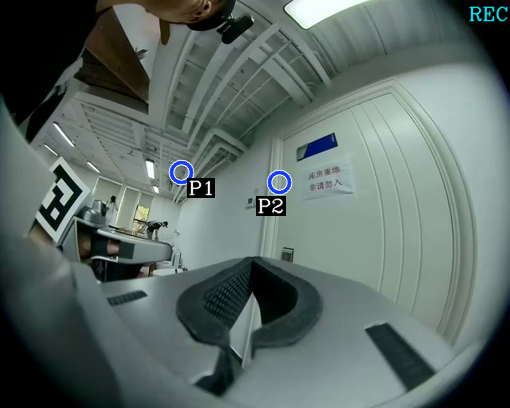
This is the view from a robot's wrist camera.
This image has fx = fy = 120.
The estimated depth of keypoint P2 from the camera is 0.87 meters.
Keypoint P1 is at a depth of 2.90 meters.
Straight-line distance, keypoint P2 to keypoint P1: 3.05 meters.
